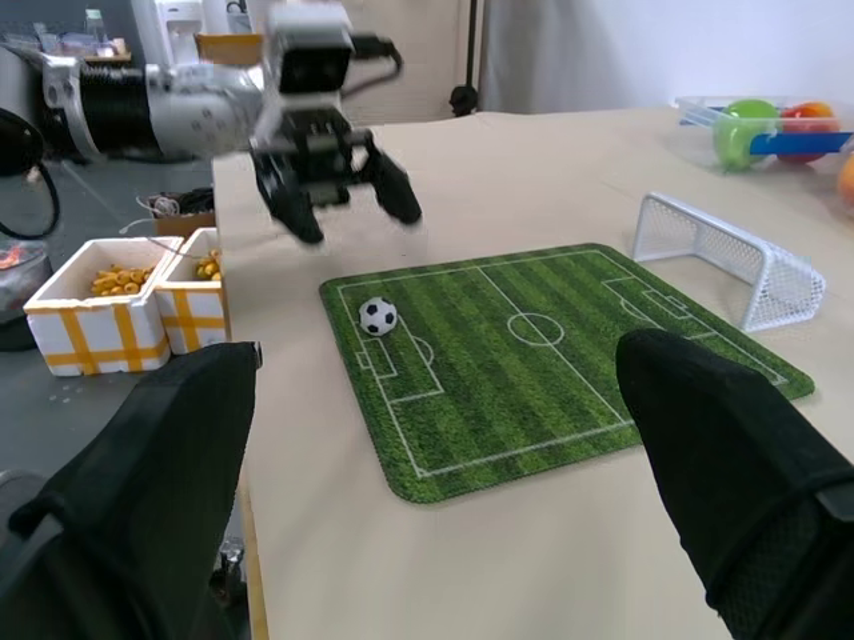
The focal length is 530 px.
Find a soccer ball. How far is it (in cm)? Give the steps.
Position in the image: (378, 314)
Edges: (360, 317), (396, 317)
Span in the image = 396 - 360 = 36 px
Actual span ~ 2.1 cm
Depth = focal length * actual span / span in the image = 530 * 2.1 / 36 = 30.9 cm
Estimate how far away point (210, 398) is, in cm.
8.0
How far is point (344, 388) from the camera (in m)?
0.273
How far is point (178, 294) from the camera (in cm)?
137.4
